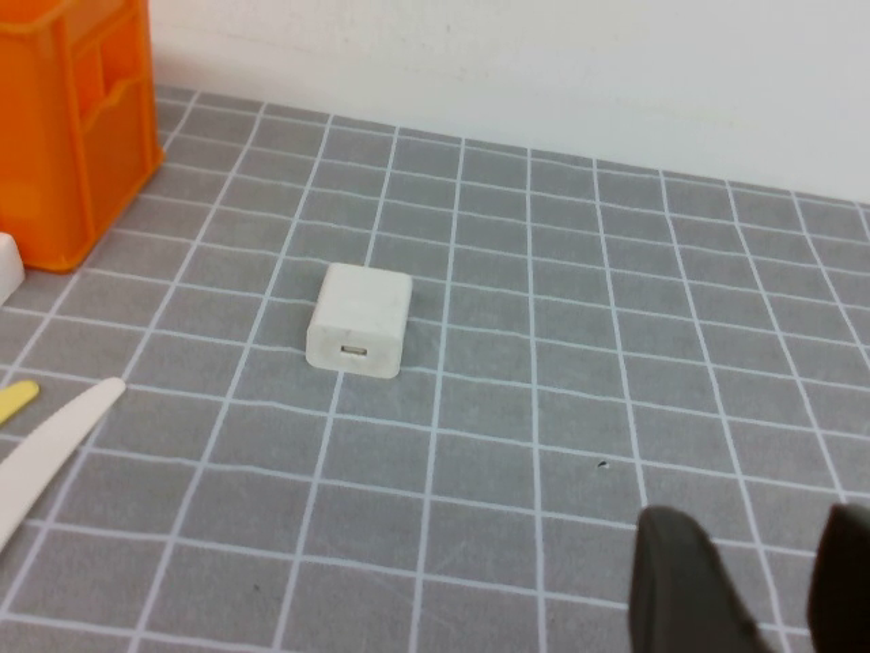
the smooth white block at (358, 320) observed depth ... 39.1 centimeters
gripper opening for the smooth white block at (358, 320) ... 4.4 centimeters
